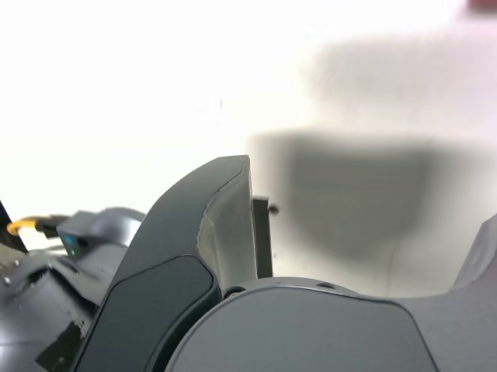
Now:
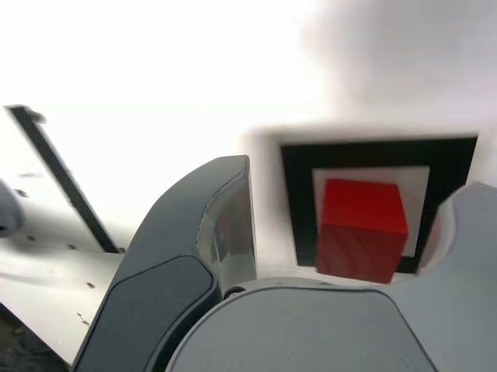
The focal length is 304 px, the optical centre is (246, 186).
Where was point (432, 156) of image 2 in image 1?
out of view
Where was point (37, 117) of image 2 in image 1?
[272, 210]
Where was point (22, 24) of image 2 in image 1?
[317, 145]
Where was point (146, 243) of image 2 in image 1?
on the gripper
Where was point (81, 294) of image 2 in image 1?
hidden
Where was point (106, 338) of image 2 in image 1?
on the gripper
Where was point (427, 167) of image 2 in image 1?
out of view
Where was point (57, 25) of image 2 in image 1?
[354, 152]
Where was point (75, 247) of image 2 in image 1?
hidden
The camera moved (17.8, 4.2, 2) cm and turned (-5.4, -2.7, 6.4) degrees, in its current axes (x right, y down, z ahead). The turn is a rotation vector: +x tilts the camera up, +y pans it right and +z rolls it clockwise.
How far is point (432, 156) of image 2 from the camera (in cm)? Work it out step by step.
Same point in image 1: out of view, so can't triangulate
Estimated depth ≈ 15.6 cm
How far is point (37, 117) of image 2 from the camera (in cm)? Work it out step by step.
Same point in image 1: (272, 210)
Lens distortion: small
Corrected for the turn = (272, 210) rotated by (5.4, 2.7, -6.4) degrees = (287, 178)
Shift in x = 287 - 37 = 250 px
Pixels from centre = 287 - 246 = 41 px
Depth = (focal length × move right - pixels from centre × move ahead) / shift = (304 × 17.8 - 41 × 2) / 250 = (5411.2 - 82) / 250 = 5329.2 / 250 = 21.3 cm
